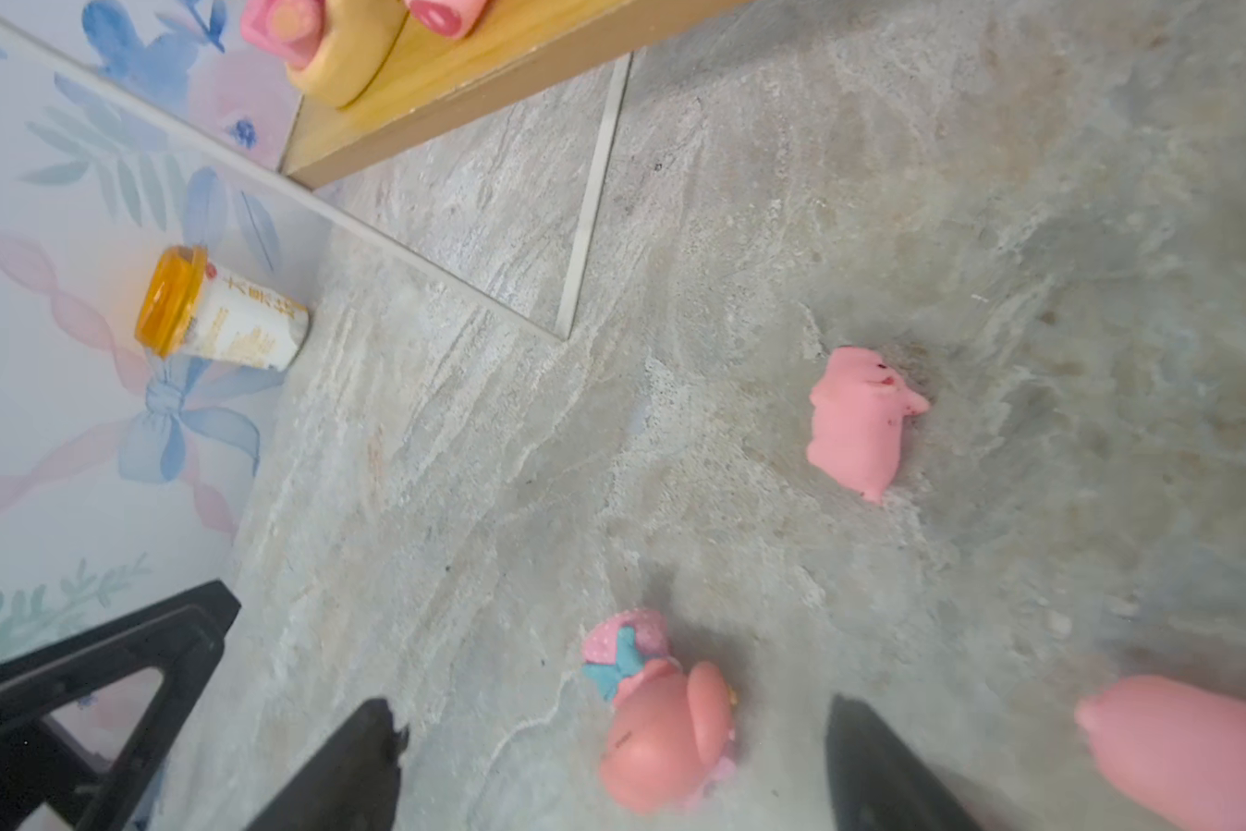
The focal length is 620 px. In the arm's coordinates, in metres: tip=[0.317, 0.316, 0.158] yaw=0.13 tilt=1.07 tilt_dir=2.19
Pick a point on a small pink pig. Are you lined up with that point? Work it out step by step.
Small pink pig: pixel (1199, 755)
Where the gripper would land, going straight down: (923, 711)
Gap right in the picture ≈ 0.064 m
Gap up in the picture ≈ -0.006 m
Picture right, in the arm's axes = (cos(yaw), sin(yaw)) = (cos(0.13), sin(0.13)) = (0.992, 0.130)
Picture up, in the arm's axes = (-sin(yaw), cos(yaw)) = (-0.130, 0.992)
Move = gap right × picture right + gap up × picture up = 0.064 × (0.992, 0.130) + (-0.006) × (-0.130, 0.992) = (0.064, 0.002) m
New position = tip + move = (0.317, 0.316) + (0.064, 0.002) = (0.381, 0.318) m
Distance to move = √(0.064² + 0.002²) = 0.064 m
Lined up (within 0.02 m)? 0.064 ≥ 0.02, so no
